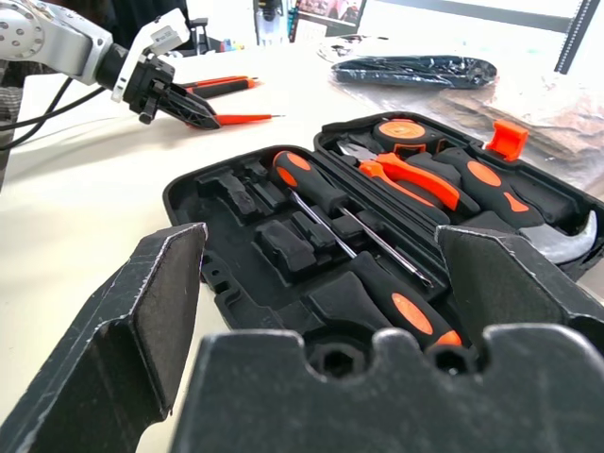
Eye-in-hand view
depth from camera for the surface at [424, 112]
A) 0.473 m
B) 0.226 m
A
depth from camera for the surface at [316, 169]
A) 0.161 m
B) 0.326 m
B
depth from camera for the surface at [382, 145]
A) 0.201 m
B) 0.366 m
B
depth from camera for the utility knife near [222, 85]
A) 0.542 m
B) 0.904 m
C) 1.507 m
A
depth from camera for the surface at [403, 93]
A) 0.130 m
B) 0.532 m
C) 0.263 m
B
